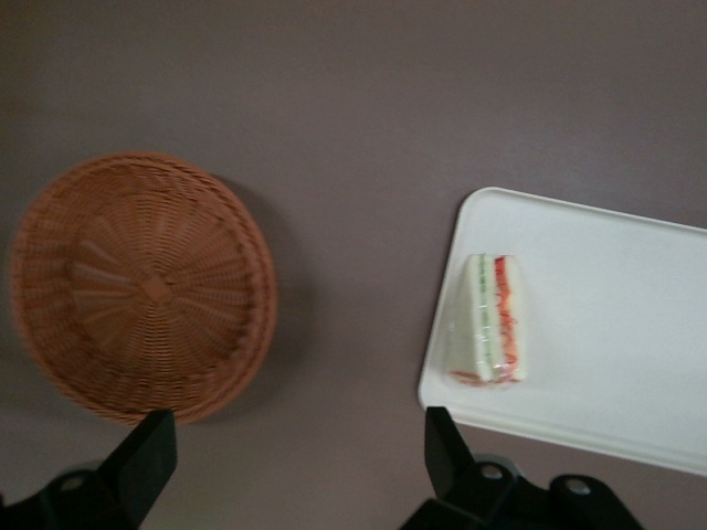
the spot at pixel (176,234) distance to camera (centimeters) ... 48
distance from camera to the spot at pixel (684,49) (centimeters) ... 43
spatial distance the spot at pixel (176,234) to the spot at pixel (684,49) (centimeters) ... 57
depth at the spot at pixel (548,140) (centimeters) ... 45
the spot at pixel (52,155) camera range (centimeters) ... 49
the spot at pixel (70,421) to the spot at pixel (52,155) dist (centimeters) ... 32
estimated depth of the spot at pixel (359,502) (centimeters) ... 51
